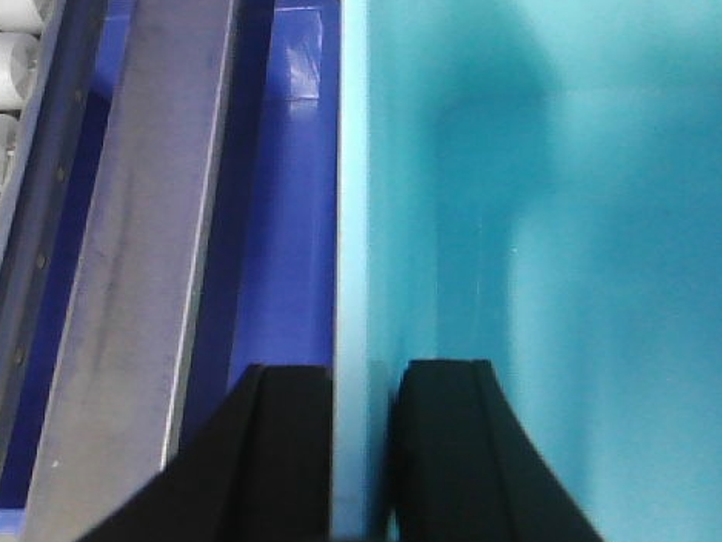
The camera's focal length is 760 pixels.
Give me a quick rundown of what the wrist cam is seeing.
The right side is taken up by a light blue bin with a smooth, apparently empty interior, and its rim runs up the middle of the view. To the left are a dark blue surface, grey metal rails and some white rollers at the top corner. Two black gripper fingers come in from the bottom, one on each side of the rim.

Using depth, how far is the spot at pixel (142, 116) from the pale blue bin at (648, 171)? Measure in centimeters. Return JSON.
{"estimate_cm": 15.4}

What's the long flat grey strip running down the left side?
It looks like a metal rail, probably part of a conveyor frame.

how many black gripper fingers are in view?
Two

What depth does the camera see the spot at pixel (48, 536) at? Measure in centimeters. Return JSON.
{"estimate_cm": 20.5}

Work out how far the pale blue bin at (648, 171) is from the camera's viewpoint. Measure in centimeters. Return JSON.
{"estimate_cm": 21.6}

Can you tell me which is farther away, the spot at pixel (162, 199) or the spot at pixel (2, 441)? Return JSON.
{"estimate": "spot at pixel (2, 441)"}

